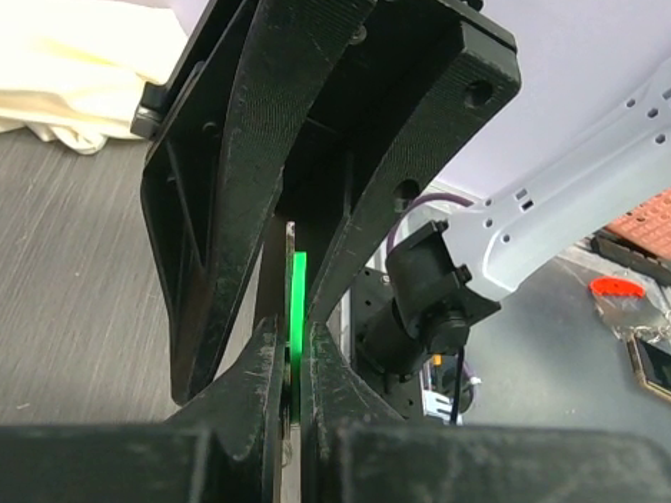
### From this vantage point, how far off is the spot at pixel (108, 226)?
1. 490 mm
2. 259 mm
1. 490 mm

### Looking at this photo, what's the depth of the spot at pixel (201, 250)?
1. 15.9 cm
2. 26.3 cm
1. 15.9 cm

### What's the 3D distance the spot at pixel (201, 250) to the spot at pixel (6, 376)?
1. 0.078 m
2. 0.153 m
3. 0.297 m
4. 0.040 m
3. 0.297 m

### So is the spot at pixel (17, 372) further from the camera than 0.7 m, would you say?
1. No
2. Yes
1. No

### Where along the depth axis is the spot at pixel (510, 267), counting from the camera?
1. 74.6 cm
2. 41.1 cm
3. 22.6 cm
2. 41.1 cm

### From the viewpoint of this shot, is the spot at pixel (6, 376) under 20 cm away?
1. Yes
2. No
2. No

